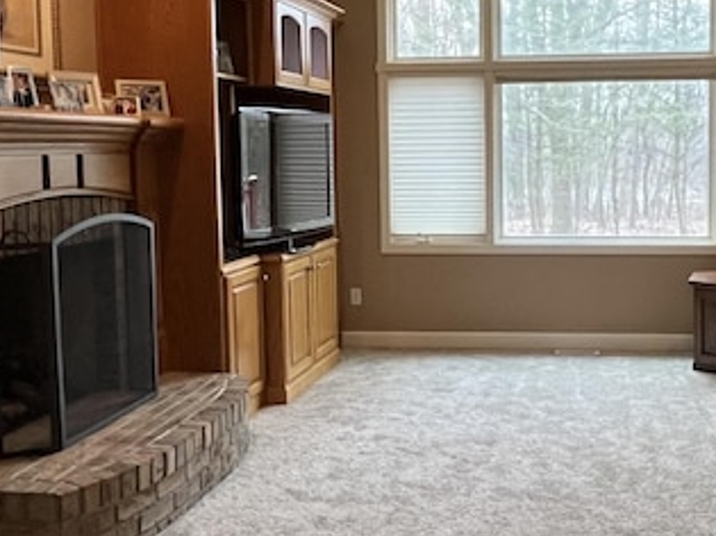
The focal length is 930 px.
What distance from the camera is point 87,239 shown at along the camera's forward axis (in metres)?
3.90

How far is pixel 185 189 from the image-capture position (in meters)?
4.55

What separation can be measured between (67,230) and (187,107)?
1.03m

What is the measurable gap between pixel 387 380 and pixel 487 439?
1.25 m

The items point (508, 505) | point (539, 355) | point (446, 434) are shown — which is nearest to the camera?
point (508, 505)

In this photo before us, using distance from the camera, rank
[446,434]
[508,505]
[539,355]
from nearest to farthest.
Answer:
[508,505], [446,434], [539,355]

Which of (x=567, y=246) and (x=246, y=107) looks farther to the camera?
(x=567, y=246)

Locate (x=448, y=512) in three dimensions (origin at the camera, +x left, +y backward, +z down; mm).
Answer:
(-341, -3450, 899)

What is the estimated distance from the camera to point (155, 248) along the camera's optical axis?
4.47 meters

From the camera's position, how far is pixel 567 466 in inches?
151

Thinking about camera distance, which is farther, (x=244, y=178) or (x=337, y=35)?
(x=337, y=35)

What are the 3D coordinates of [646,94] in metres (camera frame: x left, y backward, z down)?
(-1.85, -5.72, -1.12)

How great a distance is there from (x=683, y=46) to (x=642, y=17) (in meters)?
0.32

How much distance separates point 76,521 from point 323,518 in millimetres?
844

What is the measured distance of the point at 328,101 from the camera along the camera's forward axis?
233 inches

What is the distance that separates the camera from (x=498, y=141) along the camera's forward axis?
237 inches

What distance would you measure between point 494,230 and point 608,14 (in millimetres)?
1575

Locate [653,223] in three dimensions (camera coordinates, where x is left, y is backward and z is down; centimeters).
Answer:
(-192, -583, -29)

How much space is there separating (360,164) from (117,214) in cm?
244

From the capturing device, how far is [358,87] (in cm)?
616

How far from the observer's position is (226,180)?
4759 millimetres

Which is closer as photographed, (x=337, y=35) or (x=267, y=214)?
(x=267, y=214)

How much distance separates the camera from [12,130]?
337cm
